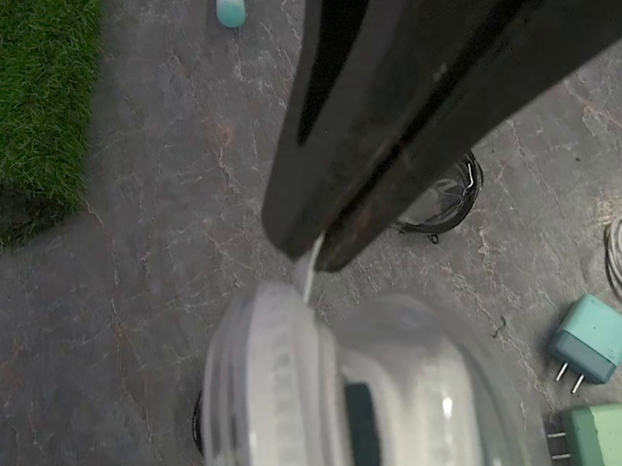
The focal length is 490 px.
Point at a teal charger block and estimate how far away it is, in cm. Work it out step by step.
Pixel: (591, 340)
Opposite edges: (574, 369), (613, 309)
Apparent size = √((613 − 574)² + (369 − 309)²) = 72 px
Physical size ≈ 4.8 cm
Distance from the camera = focal length × physical size / apparent size = 490 × 4.8 / 72 = 32.7 cm
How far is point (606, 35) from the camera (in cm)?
5.3
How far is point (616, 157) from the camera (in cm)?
40.1
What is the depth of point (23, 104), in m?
0.411
